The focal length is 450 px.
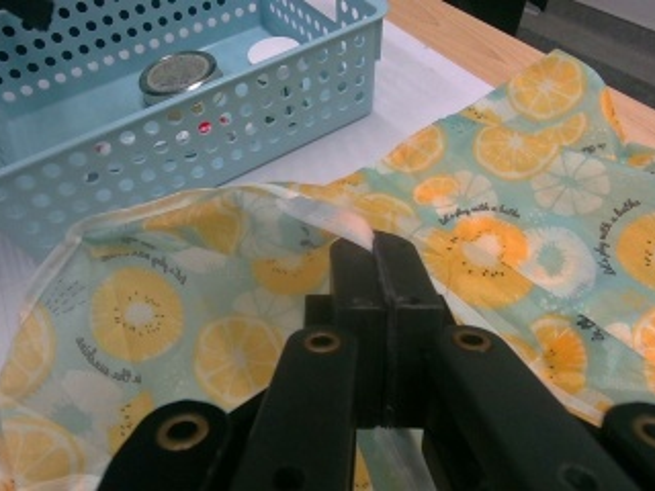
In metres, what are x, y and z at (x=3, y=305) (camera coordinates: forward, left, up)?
(0.280, 0.206, -0.038)

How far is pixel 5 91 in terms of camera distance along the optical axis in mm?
379

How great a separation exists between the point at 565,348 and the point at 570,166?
118mm

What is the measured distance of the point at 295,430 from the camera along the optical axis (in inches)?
2.12

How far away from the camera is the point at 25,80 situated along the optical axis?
1.250 feet

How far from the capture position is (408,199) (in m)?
0.296

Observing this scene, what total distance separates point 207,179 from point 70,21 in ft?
0.662

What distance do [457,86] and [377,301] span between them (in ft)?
1.113

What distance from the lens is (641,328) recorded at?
0.230m

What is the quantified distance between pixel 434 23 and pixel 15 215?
1.403ft

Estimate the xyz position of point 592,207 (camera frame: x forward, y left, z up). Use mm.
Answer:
(266, -159, 23)

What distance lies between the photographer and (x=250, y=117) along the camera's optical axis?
29.5 centimetres

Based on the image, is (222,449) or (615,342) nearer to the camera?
(222,449)

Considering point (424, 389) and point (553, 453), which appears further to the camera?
point (424, 389)

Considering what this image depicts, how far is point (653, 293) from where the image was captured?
0.782 ft

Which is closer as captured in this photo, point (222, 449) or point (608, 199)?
point (222, 449)

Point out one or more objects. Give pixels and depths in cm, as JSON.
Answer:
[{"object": "fruit-print bag", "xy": [533, 228], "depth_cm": 27.1}]

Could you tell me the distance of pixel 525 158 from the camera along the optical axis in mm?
288
